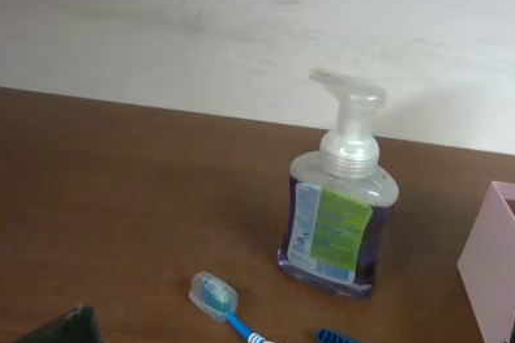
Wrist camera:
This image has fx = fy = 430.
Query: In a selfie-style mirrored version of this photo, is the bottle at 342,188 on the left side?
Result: yes
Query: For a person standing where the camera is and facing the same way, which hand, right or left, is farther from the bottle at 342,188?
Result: left
